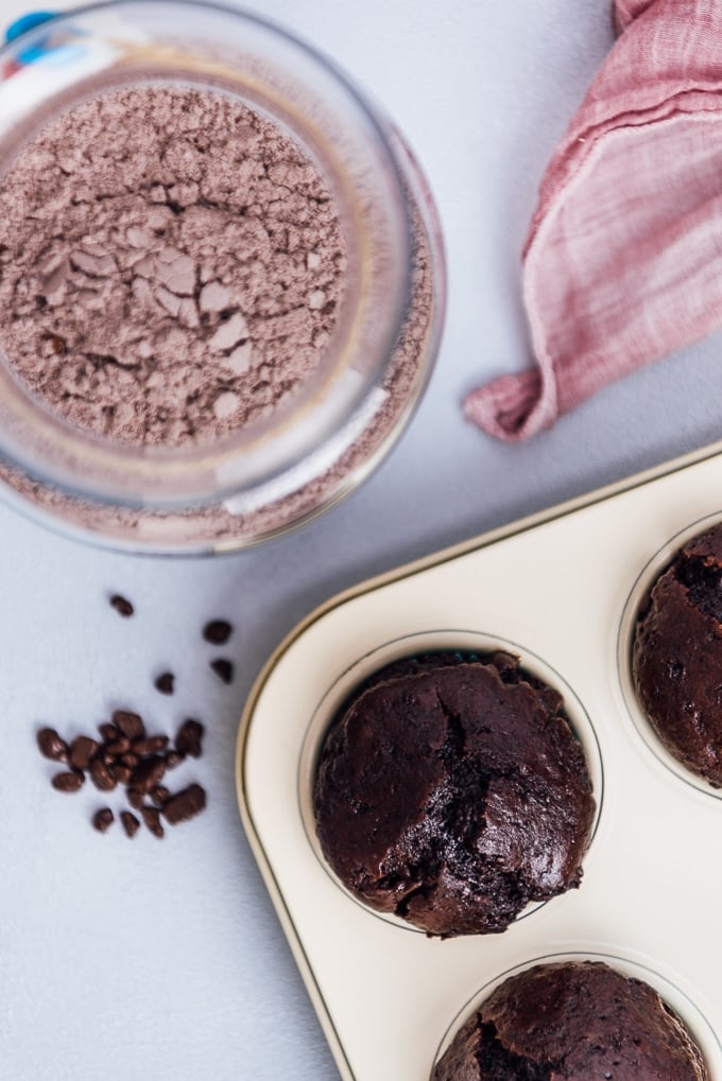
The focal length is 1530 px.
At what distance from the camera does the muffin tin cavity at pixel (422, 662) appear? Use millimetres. 356 millimetres
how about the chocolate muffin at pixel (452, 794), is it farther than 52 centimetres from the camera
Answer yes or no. no
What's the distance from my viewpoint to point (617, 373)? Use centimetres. 37.5 centimetres
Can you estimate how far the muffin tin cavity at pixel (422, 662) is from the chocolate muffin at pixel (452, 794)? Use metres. 0.035 metres
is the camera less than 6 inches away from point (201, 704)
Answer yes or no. no
